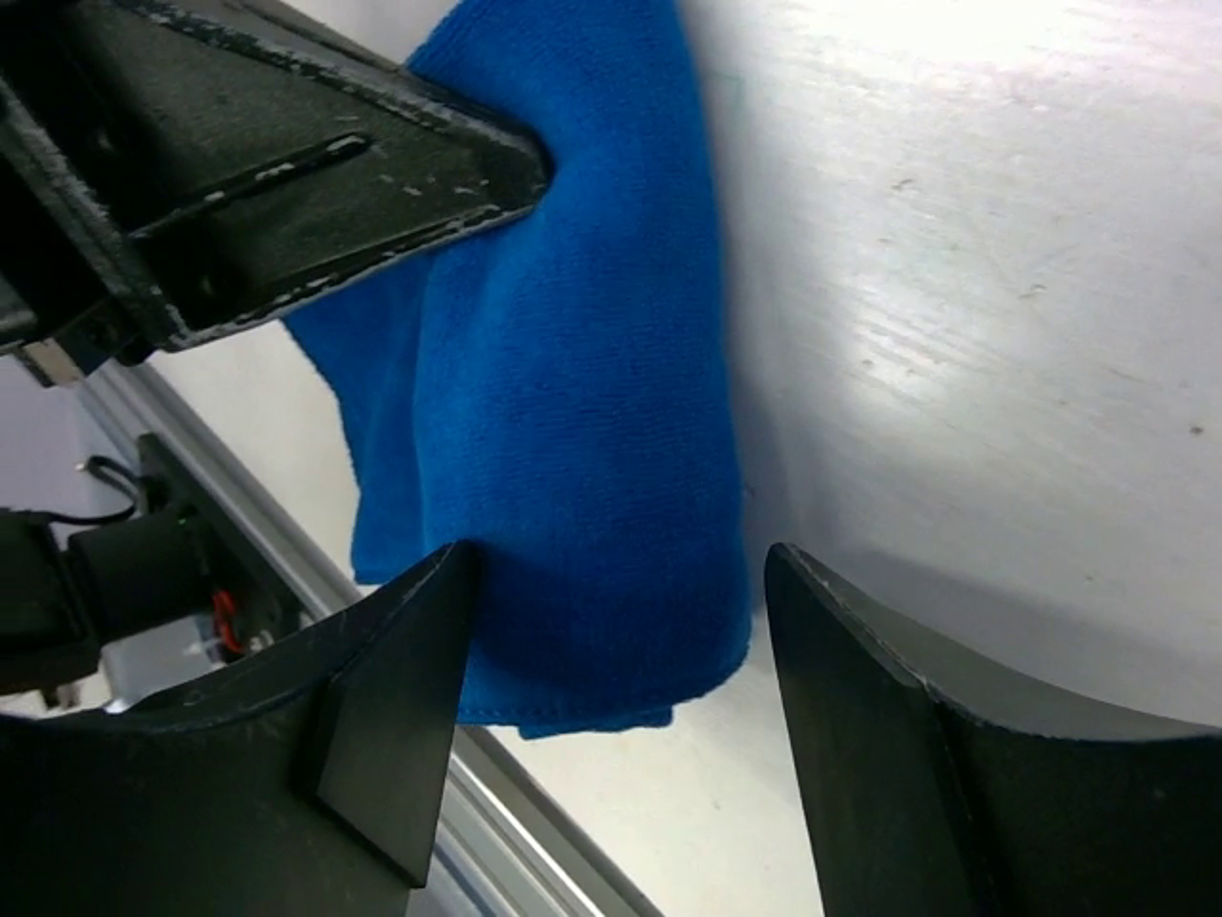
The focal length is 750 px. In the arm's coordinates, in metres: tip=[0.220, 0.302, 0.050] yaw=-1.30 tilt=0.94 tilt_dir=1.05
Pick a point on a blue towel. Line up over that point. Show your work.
Blue towel: at (527, 373)
Going straight down, the gripper lands at: (619, 560)
Offset right in the image ~ -0.016 m
Offset up in the image ~ 0.037 m
Image right, in the arm's axes = (cos(yaw), sin(yaw)) = (cos(-1.30), sin(-1.30)) = (0.267, -0.964)
Image up, in the arm's axes = (-sin(yaw), cos(yaw)) = (0.964, 0.267)
Move = offset right * image right + offset up * image up = -0.016 * (0.267, -0.964) + 0.037 * (0.964, 0.267) = (0.031, 0.025) m
Goal = tip + move = (0.220, 0.302) + (0.031, 0.025) = (0.251, 0.327) m
Length of the move = sqrt(0.031**2 + 0.025**2) = 0.040 m
Lined up to begin with (within 0.02 m)? 0.040 >= 0.02, so no
